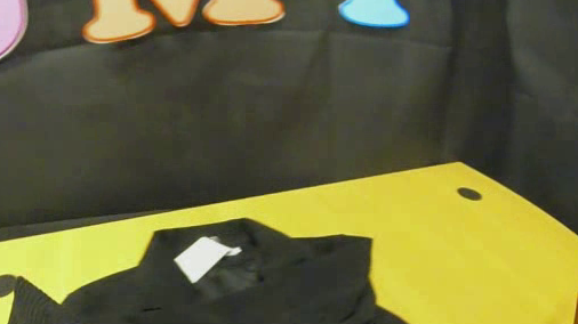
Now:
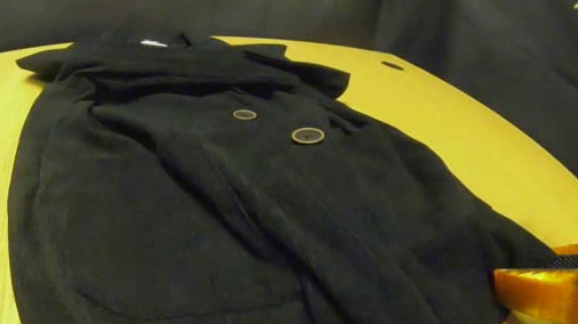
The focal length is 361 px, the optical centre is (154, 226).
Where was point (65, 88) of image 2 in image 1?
out of view
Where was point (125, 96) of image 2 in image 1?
out of view
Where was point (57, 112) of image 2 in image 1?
out of view
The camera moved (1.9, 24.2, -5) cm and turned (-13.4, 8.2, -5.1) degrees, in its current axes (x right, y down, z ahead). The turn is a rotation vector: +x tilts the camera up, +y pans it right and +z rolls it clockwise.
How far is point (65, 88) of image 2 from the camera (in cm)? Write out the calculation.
In image 1: out of view, so can't triangulate
Estimated depth ≈ 31.2 cm
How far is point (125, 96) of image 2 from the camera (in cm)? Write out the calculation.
In image 1: out of view, so can't triangulate
Estimated depth ≈ 30.5 cm
